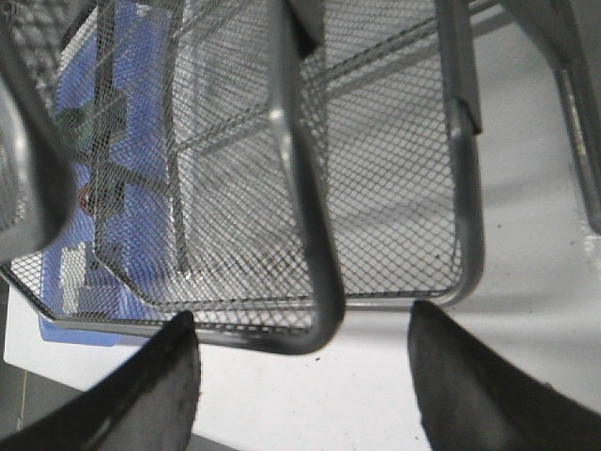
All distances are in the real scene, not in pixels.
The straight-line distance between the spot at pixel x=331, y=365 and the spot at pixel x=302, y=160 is 184 millimeters.
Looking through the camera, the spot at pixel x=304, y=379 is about 252 millimeters away.
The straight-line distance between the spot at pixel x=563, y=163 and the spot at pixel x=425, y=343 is 107 millimeters.
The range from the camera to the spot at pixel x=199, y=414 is 324 millimeters.
